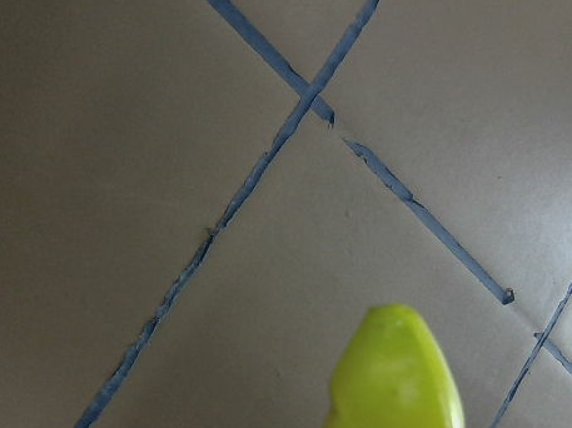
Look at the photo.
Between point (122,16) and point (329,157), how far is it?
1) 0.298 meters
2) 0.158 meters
2) 0.158 meters
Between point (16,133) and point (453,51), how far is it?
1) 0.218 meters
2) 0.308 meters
2) 0.308 meters
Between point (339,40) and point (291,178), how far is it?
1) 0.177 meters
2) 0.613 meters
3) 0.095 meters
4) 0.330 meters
3) 0.095 meters
